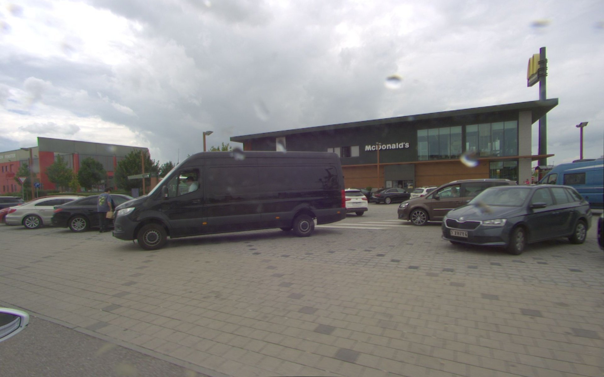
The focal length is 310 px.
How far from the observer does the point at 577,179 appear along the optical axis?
15.0m

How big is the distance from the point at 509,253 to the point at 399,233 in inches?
137

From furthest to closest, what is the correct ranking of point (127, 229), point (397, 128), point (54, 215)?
point (397, 128), point (54, 215), point (127, 229)

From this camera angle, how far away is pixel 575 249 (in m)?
7.10

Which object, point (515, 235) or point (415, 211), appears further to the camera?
point (415, 211)

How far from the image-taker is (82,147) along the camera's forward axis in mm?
66951

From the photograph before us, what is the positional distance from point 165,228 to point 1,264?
3.35m

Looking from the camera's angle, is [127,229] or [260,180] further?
[260,180]

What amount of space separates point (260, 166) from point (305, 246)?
8.96 ft

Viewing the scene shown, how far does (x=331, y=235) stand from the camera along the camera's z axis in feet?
32.5

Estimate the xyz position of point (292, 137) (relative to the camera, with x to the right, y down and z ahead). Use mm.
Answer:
(-1450, -8137, 45687)

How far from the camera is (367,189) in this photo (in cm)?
3988

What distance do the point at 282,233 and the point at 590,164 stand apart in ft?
47.4

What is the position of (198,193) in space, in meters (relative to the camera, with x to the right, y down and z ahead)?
(-2.87, -0.02, 8.49)

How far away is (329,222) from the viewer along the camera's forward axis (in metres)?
10.1

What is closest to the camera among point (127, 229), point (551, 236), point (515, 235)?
point (515, 235)

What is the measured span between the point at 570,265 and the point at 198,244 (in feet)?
27.8

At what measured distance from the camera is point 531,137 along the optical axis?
107ft

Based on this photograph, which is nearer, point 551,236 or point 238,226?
point 551,236

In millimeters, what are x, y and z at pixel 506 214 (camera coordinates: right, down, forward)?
(4247, 395, 6428)

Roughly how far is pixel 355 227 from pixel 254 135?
37577mm

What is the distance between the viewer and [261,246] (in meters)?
8.28

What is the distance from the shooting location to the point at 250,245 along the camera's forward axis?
843cm
